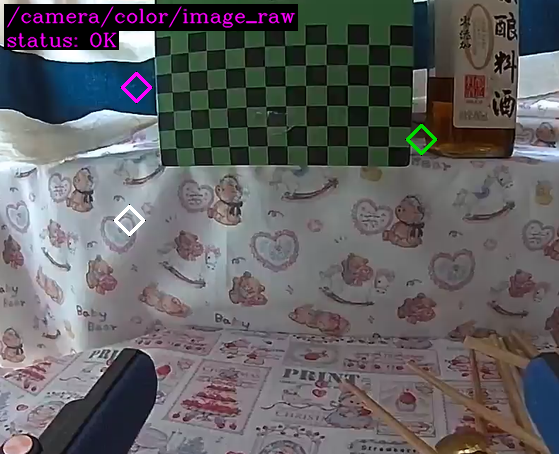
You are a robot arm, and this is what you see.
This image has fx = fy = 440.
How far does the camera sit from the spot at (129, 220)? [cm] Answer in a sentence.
From the look of it, the spot at (129, 220) is 33.9 centimeters from the camera.
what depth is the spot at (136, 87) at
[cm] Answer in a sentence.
The z-distance from the camera to the spot at (136, 87) is 35.3 centimeters.
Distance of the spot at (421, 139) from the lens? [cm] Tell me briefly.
The spot at (421, 139) sits 33.6 centimeters from the camera.
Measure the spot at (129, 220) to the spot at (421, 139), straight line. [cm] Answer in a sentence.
The direct distance between the spot at (129, 220) and the spot at (421, 139) works out to 24.6 centimeters.
